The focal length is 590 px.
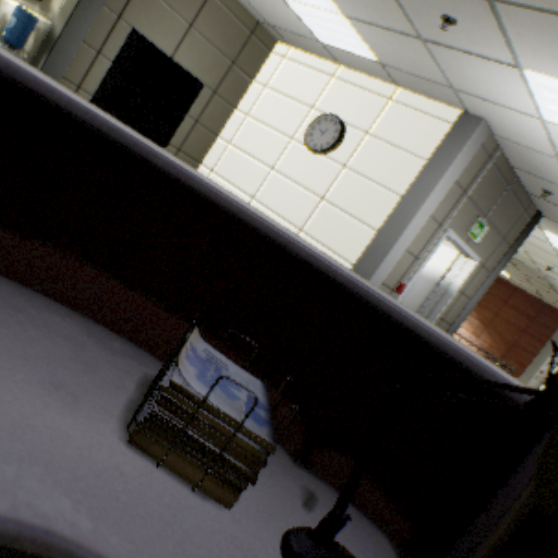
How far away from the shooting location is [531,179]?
8363 millimetres

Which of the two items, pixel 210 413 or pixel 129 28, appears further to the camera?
pixel 129 28

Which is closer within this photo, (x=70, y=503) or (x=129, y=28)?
(x=70, y=503)

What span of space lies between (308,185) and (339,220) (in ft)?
2.43

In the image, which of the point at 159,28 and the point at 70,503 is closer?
the point at 70,503

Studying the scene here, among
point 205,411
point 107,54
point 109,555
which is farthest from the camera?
point 107,54

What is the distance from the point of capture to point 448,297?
9298mm

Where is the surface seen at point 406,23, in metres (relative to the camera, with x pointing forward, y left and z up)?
(5.72, -1.13, 2.41)

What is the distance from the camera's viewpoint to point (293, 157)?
27.4ft

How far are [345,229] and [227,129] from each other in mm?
2769

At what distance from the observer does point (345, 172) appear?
25.8 feet

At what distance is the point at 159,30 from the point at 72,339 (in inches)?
287

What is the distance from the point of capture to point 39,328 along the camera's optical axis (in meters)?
1.12

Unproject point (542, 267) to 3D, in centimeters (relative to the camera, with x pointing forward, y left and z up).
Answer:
(1480, -587, 29)

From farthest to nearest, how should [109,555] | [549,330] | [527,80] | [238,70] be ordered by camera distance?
1. [549,330]
2. [238,70]
3. [527,80]
4. [109,555]

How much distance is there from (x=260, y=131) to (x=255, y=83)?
2.89 feet

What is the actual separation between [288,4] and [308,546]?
7.18 metres

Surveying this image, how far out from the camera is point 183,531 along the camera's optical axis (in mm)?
849

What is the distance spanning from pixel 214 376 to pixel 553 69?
4915 mm

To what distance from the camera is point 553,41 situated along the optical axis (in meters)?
4.62

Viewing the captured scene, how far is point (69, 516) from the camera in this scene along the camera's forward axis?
0.71 meters

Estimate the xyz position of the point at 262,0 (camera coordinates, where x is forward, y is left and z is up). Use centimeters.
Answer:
(750, 26, 357)

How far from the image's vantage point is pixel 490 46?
17.2 feet
